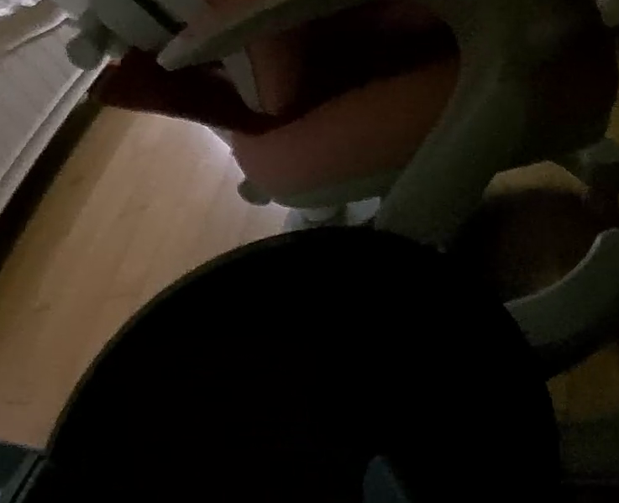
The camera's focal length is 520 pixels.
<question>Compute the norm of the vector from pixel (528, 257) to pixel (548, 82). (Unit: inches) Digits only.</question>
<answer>18.5</answer>
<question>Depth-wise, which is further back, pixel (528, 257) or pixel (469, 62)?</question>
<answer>pixel (528, 257)</answer>
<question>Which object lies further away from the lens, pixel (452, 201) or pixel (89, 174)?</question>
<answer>pixel (89, 174)</answer>
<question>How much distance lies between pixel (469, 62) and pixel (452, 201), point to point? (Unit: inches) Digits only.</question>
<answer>4.2</answer>
